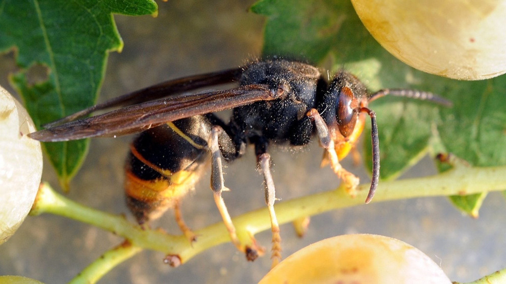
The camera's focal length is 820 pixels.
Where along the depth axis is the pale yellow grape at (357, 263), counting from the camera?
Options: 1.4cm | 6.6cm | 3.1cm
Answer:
6.6cm
